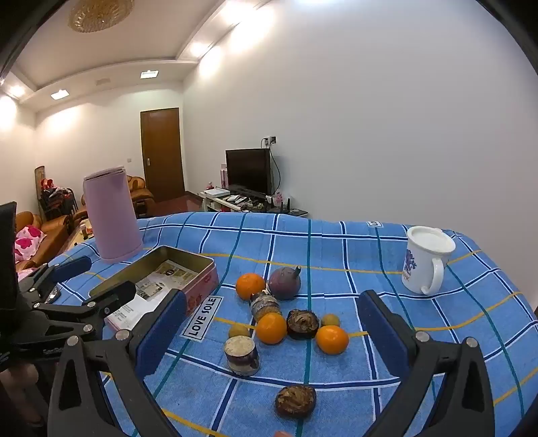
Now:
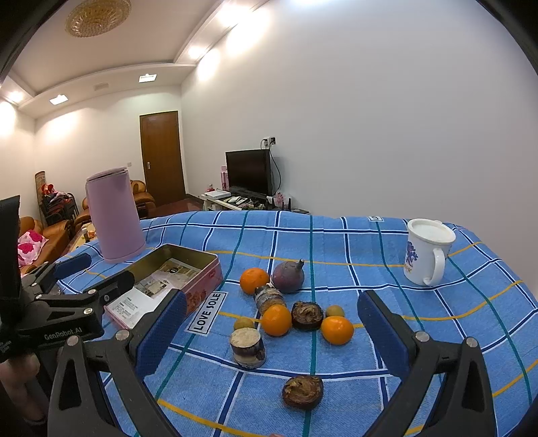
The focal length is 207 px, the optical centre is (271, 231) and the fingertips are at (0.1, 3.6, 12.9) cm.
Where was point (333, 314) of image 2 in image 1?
[329, 323]
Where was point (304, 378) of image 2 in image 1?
[298, 388]
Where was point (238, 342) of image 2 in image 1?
[232, 350]
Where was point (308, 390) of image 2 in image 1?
[301, 400]
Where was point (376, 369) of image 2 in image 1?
[370, 380]
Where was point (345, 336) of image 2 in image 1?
[340, 346]
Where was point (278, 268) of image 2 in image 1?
[275, 273]
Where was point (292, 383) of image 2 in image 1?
[285, 392]
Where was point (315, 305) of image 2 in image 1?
[311, 314]
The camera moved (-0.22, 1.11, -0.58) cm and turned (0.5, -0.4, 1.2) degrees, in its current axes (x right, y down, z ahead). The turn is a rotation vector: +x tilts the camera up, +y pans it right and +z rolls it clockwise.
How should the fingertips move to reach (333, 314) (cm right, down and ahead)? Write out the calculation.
Match in image 1: (329, 323)
Lens distortion: too large to triangulate
Depth by eye ~ 24.4 cm
Right of the camera ~ 8.0 cm
Down from the camera ~ 10.8 cm
From the fingertips = (right, down, depth) - fingertips = (8.0, 10.8, 24.4) - (0.1, 3.6, 12.9) = (7.9, 7.2, 11.5) cm
Would the fingertips close on that exact spot? no
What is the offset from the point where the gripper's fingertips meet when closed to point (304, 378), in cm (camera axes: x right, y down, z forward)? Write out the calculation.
Match in image 1: (298, 388)
Lens distortion: too large to triangulate
Depth by eye ~ 16.2 cm
Right of the camera ~ 3.2 cm
Down from the camera ~ 14.3 cm
From the fingertips = (right, down, depth) - fingertips = (3.2, 14.3, 16.2) - (0.1, 3.6, 12.9) = (3.1, 10.7, 3.3) cm
Would the fingertips close on that exact spot? no
